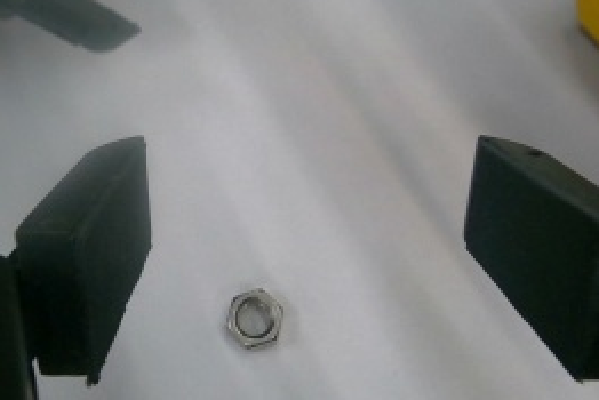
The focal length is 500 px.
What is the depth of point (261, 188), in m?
0.230
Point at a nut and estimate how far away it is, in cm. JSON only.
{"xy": [254, 321], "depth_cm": 20.3}
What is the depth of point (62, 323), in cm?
6.9
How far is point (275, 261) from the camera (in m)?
0.215
